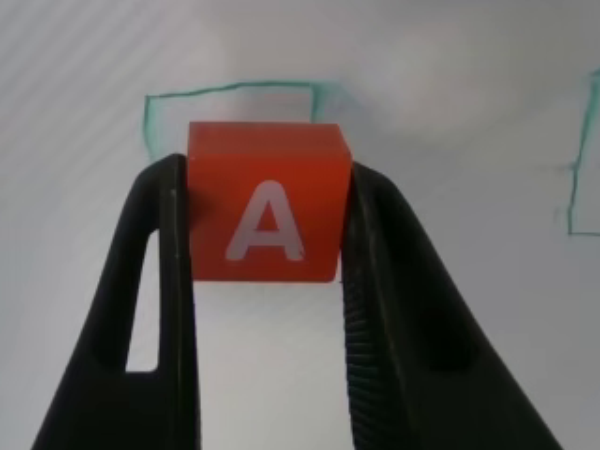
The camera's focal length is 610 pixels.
[request] What's the range from the camera to the spot at pixel (x=364, y=422)? A rough figure will do. Tell me briefly.
[reply] Roughly 9 cm from the viewpoint.
[request] Camera-to-block @ (x=265, y=205) range? A rough figure will do. Tell me briefly.
[reply] The camera is 11 cm from the block @ (x=265, y=205).
[request] Guess how far the spot at pixel (x=539, y=92) is from the lens. A rough figure will do. Tell me briefly.
[reply] I'd estimate 15 cm.
[request] Would you say the spot at pixel (x=79, y=165) lies more than 20 cm from where the camera is?
[reply] no
[request] Where along the depth axis is the spot at pixel (x=17, y=225), counting from the camera? A rough figure will do. Tell me briefly.
[reply] It's roughly 16 cm from the lens.
[request] does the camera sit more than 24 cm from the spot at pixel (x=47, y=81)
[reply] no
